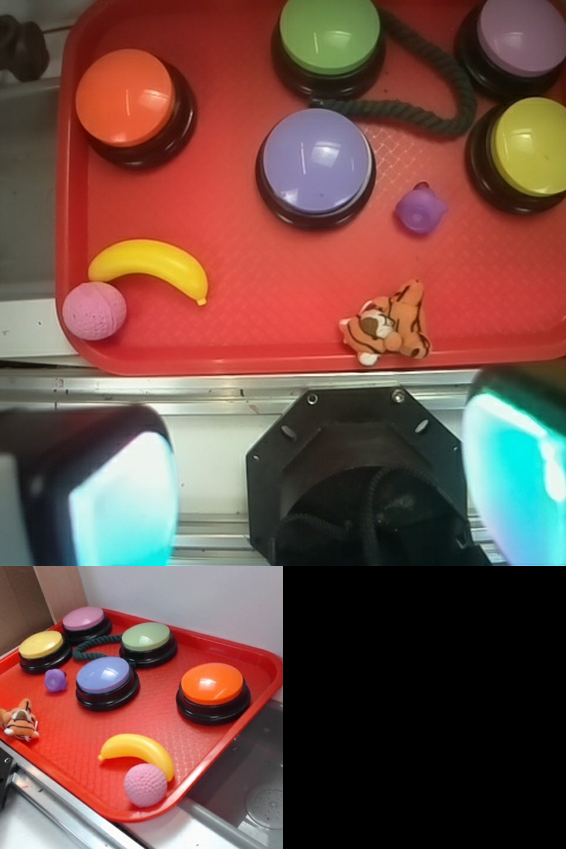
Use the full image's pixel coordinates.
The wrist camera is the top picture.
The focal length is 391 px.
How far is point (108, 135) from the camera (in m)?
0.253
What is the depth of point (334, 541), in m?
0.197
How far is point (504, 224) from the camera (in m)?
0.287
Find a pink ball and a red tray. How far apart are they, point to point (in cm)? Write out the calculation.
Pink ball: at (93, 309), depth ≈ 24.8 cm
Red tray: at (237, 342), depth ≈ 28.1 cm
Offset in the image plane ≈ 9.1 cm
Depth offset = 28.1 - 24.8 = 3.3 cm
Straight-line distance = √(offset in the image plane² + depth offset²) = √(9.1² + 3.3²) = 9.7 cm
